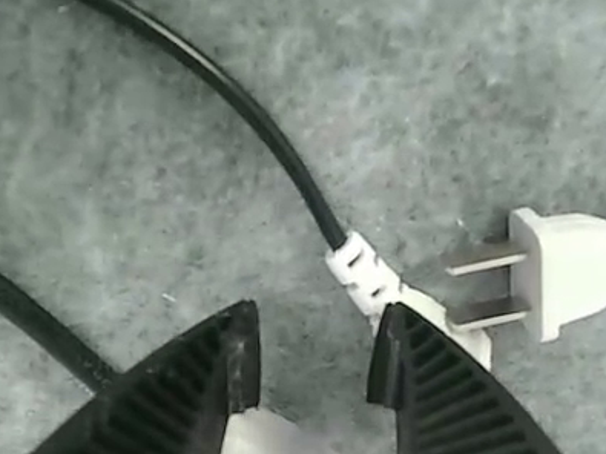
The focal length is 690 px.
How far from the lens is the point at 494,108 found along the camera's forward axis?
4.95 inches

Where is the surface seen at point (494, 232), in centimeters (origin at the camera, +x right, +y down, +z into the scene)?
(3.8, 0.1, 13.6)

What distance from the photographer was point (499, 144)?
0.422ft

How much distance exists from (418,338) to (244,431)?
0.119 feet

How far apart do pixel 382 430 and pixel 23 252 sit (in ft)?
0.268

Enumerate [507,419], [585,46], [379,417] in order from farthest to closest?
1. [379,417]
2. [585,46]
3. [507,419]

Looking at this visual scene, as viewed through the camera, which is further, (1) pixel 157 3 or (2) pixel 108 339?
(2) pixel 108 339

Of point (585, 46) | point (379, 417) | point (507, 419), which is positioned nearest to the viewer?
point (507, 419)

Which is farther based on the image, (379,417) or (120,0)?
(379,417)

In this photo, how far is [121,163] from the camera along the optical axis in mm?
120

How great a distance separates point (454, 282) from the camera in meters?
0.139

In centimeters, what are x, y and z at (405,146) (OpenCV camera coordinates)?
(1.9, -1.5, 12.6)

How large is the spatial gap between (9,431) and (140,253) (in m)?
0.046

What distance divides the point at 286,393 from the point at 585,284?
63 millimetres

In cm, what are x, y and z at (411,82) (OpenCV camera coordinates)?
(1.9, -2.6, 12.2)

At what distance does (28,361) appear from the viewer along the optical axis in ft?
0.435

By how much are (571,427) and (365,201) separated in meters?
0.076

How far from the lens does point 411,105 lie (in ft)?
0.405

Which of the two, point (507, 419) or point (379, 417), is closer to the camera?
point (507, 419)

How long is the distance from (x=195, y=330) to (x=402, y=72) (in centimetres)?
5.7

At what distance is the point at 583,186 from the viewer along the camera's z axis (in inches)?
5.29

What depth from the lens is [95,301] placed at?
13.0cm

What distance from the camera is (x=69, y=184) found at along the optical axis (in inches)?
4.74
